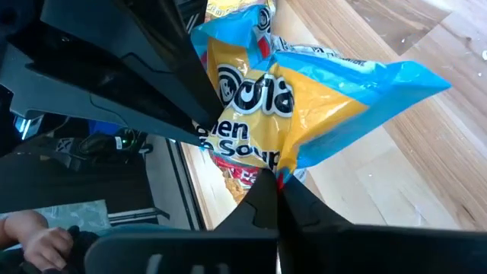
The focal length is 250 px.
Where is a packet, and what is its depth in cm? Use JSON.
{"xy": [307, 98], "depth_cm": 8.8}
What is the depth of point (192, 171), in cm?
45.2
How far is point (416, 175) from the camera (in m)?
0.192
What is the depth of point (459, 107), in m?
0.173
